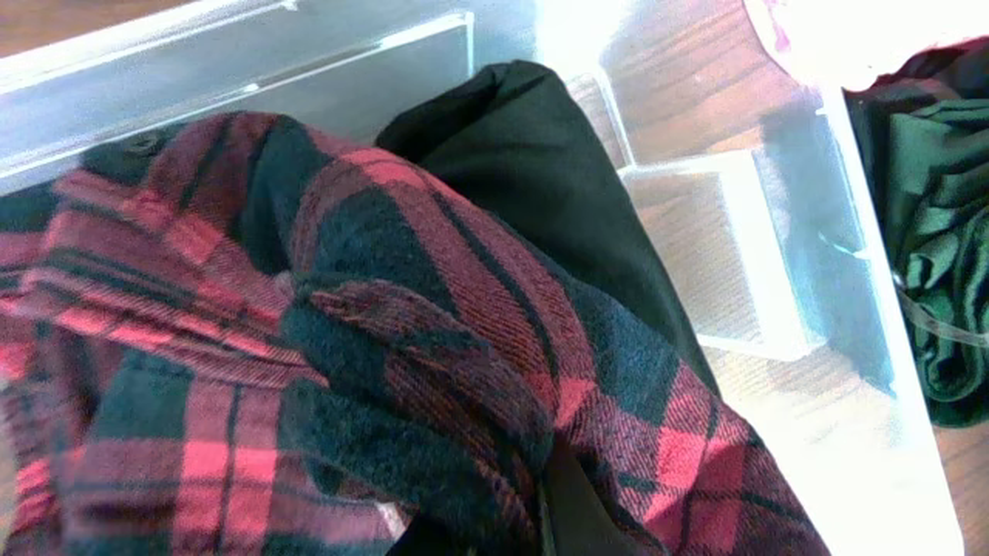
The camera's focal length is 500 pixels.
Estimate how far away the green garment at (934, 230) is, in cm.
27.6
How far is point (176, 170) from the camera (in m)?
0.167
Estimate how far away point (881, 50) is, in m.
0.273
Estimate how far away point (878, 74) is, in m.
0.274
